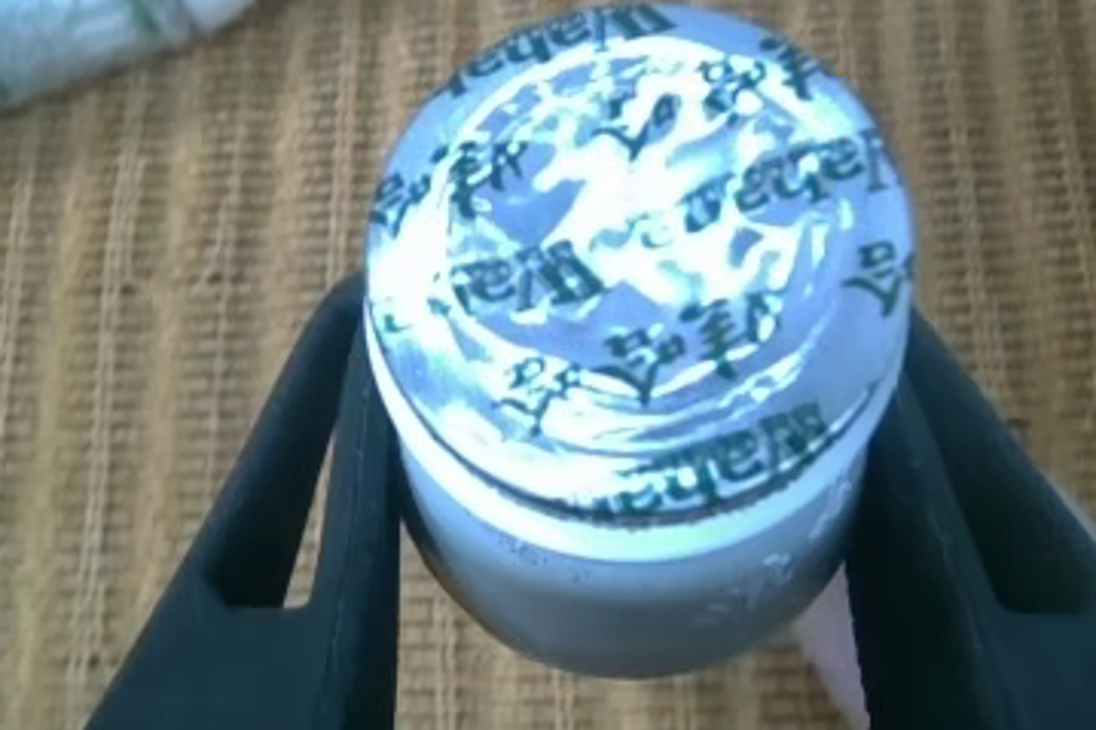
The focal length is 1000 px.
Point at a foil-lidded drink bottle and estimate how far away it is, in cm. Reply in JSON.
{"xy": [642, 258], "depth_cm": 8.2}
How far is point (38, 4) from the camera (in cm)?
24.5
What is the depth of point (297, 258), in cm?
27.1
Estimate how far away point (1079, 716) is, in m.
0.07
